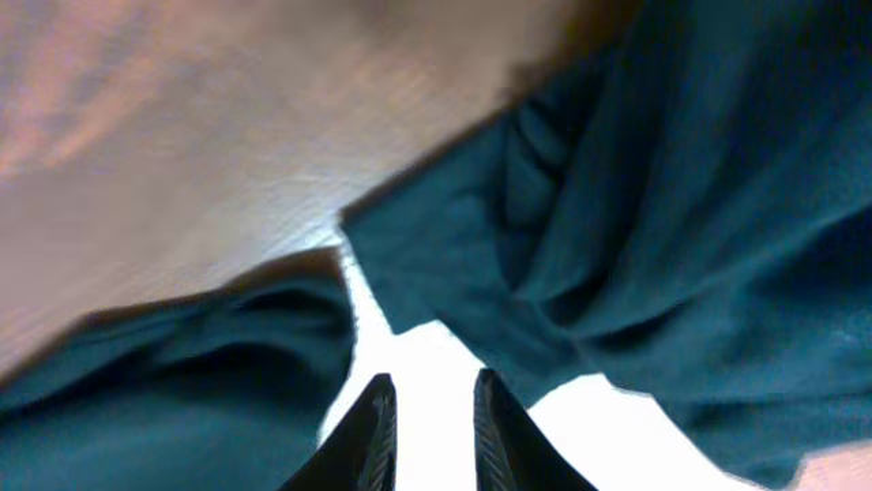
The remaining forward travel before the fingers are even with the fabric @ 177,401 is 7.6 centimeters.
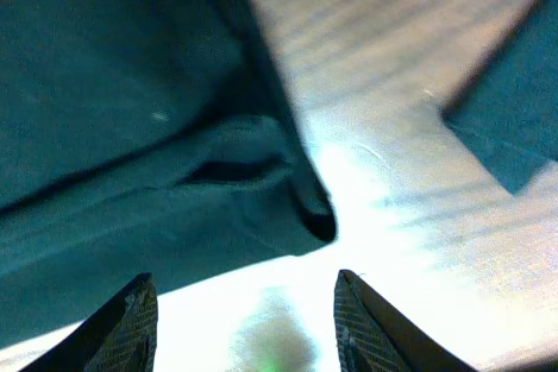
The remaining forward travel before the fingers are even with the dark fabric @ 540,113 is 8.4 centimeters.
